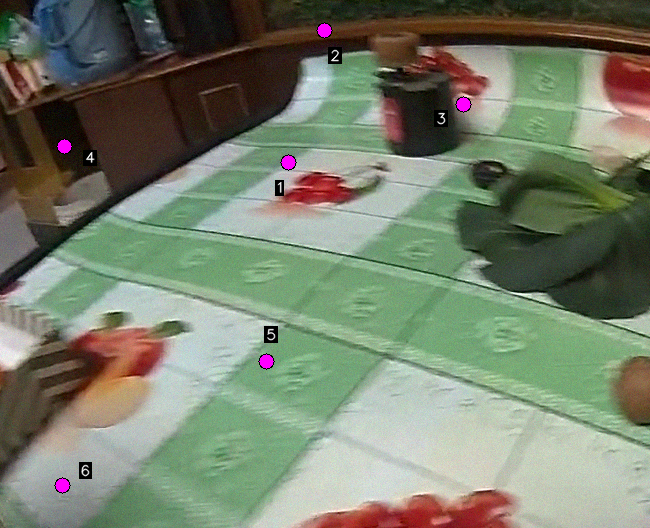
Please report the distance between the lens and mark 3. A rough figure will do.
477 mm

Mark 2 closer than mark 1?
No

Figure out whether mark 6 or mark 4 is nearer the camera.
Mark 6

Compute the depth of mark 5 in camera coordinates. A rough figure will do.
247 mm

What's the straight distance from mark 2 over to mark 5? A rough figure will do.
1181 mm

